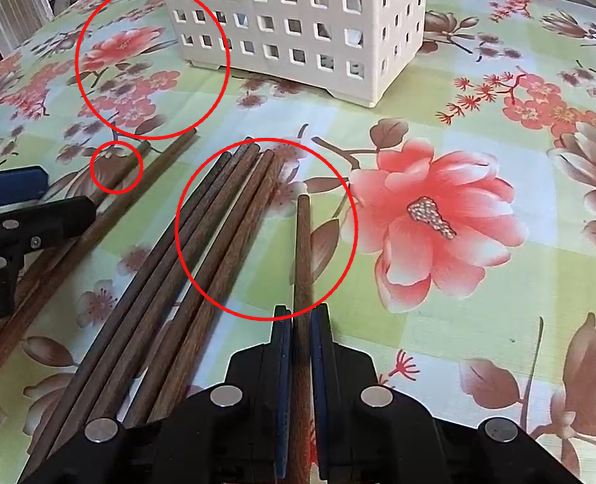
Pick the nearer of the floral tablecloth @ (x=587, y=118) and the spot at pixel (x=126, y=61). floral tablecloth @ (x=587, y=118)
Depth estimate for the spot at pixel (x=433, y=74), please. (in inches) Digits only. 8.4
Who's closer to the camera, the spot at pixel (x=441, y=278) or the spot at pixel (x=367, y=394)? spot at pixel (x=367, y=394)
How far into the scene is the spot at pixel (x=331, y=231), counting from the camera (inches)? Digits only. 6.1
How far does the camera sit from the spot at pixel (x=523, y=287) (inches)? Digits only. 5.2
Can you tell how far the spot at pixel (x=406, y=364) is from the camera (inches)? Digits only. 4.8
